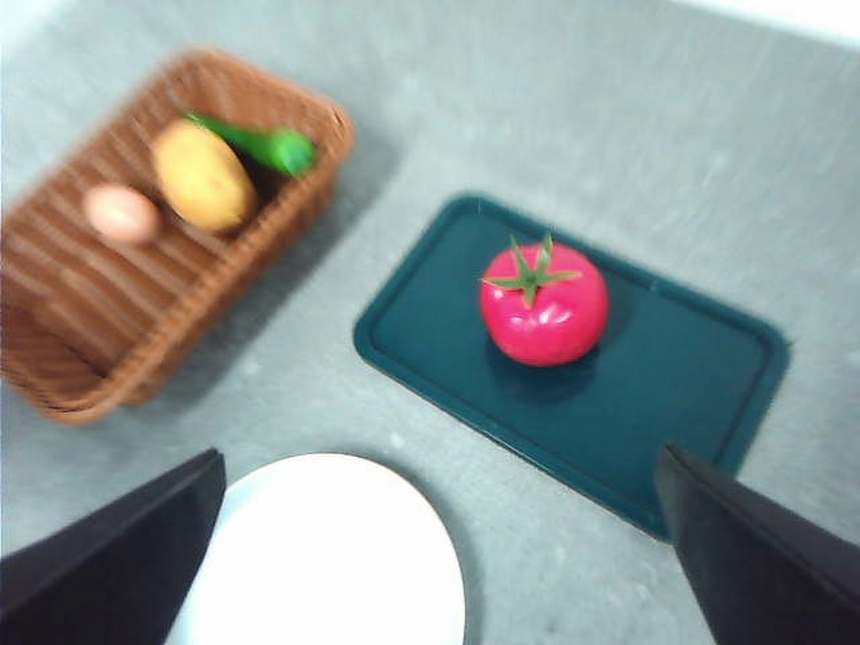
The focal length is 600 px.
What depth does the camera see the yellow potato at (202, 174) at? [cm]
roughly 44.5 centimeters

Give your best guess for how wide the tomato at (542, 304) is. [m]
roughly 0.078 meters

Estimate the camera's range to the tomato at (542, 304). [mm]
roughly 362 millimeters

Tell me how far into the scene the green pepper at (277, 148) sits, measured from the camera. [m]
roughly 0.436 meters

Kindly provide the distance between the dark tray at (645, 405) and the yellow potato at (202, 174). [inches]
roughly 13.8 inches

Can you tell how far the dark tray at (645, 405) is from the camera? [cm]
roughly 39.4 centimeters

